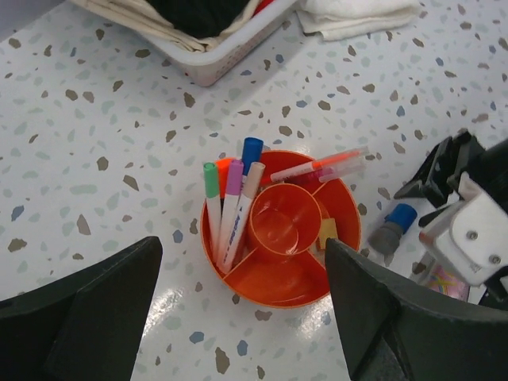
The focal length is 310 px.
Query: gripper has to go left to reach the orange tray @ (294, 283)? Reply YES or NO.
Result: NO
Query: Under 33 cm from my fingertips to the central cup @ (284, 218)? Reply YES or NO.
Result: YES
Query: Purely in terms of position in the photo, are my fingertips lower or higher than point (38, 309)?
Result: higher
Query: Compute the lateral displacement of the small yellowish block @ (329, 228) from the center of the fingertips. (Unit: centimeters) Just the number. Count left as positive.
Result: -8.4
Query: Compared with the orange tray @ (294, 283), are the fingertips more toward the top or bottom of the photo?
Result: top
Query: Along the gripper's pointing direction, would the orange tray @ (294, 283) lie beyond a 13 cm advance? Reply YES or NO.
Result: NO
